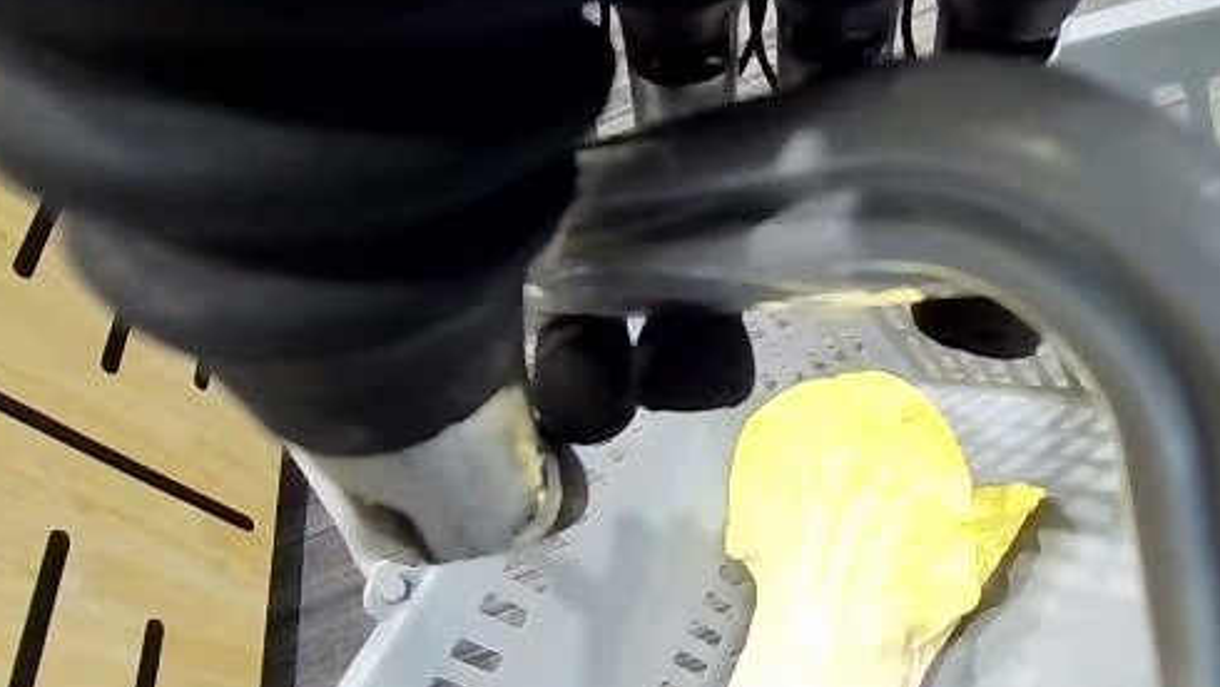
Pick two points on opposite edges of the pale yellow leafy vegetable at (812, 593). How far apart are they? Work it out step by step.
Physical size ≈ 9.5 cm
Opposite edges: (725, 545), (934, 661)
Size in the image = √((934 − 725)² + (661 − 545)²) = 239 px
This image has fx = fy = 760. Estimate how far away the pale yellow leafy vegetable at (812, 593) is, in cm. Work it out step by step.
Depth = focal length × physical size ÷ size in the image = 760 × 9.5 ÷ 239 = 30.2 cm
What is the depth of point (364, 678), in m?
0.23
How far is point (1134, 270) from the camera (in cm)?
6.3
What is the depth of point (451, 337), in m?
0.07
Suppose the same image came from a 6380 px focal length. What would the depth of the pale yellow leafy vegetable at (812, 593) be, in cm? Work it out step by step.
Depth = focal length × physical size ÷ size in the image = 6380 × 9.5 ÷ 239 = 253.6 cm
